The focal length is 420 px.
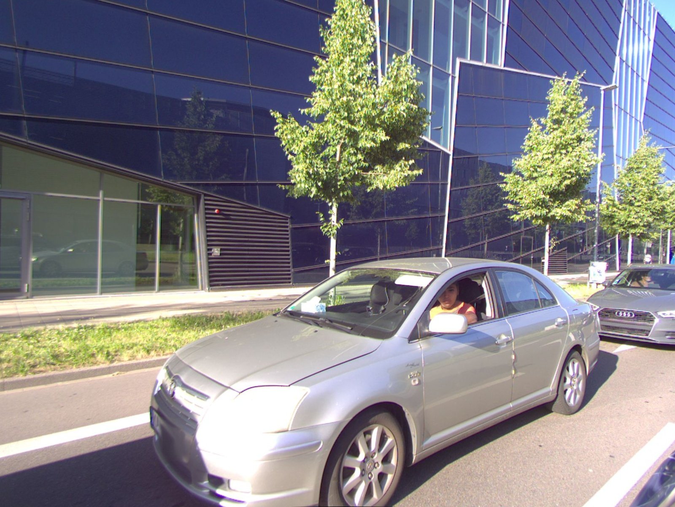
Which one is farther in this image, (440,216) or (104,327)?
(440,216)

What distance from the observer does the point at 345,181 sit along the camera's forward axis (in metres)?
9.26

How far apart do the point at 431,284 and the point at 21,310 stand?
27.0 feet

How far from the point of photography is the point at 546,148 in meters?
14.5

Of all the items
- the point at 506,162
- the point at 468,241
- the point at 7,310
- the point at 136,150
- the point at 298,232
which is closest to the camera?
the point at 7,310

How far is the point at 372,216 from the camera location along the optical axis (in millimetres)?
15498

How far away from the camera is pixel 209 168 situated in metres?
11.5

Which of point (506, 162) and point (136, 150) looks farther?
point (506, 162)

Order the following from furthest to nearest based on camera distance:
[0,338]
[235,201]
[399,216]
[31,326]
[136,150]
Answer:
1. [399,216]
2. [235,201]
3. [136,150]
4. [31,326]
5. [0,338]

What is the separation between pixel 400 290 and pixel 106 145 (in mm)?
9027

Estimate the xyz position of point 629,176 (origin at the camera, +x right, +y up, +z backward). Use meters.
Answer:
(15.44, 3.89, -21.78)

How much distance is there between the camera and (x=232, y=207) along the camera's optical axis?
12.1 m

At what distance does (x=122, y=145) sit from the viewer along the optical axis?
10.3 metres

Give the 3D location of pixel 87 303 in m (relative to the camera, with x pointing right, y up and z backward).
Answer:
(-5.27, -1.02, -8.98)

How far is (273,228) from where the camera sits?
12.9 meters

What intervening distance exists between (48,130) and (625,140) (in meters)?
37.5

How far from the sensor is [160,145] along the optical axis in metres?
10.7

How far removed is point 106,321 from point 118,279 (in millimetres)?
8367

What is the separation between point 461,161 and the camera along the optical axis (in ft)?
61.9

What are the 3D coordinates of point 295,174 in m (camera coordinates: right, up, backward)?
(-0.83, 1.55, -8.50)

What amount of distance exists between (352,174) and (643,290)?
18.9 ft

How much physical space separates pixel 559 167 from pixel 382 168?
27.7 feet
